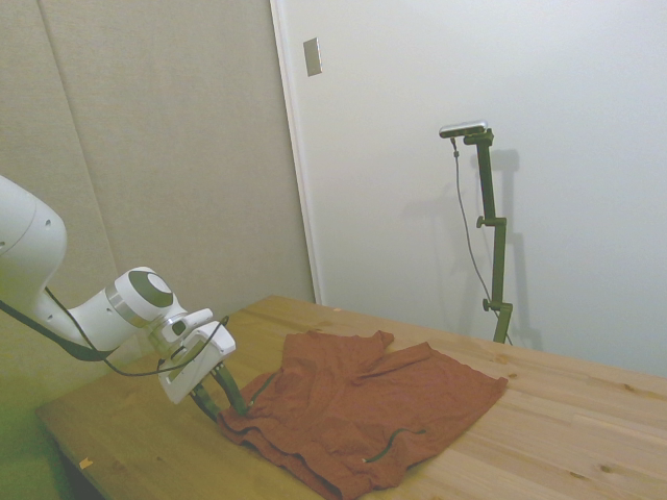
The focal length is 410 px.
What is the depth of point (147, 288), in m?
0.70
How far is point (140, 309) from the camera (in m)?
0.69
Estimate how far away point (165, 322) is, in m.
0.76
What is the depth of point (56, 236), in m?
0.53
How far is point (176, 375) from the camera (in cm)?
78.9
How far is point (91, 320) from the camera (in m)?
0.68
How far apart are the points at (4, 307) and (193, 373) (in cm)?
32.0
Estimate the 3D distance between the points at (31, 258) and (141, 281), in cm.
20.2
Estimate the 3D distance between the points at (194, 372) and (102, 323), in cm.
18.5
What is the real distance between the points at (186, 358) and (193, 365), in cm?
2.2
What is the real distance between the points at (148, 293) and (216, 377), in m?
0.20
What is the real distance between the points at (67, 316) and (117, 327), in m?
0.08
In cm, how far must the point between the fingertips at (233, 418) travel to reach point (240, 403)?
4.1
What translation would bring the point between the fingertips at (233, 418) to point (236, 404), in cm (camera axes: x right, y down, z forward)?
0.9, -3.4, -2.3
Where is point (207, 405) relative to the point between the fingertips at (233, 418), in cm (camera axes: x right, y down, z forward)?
-5.4, -1.7, 1.6
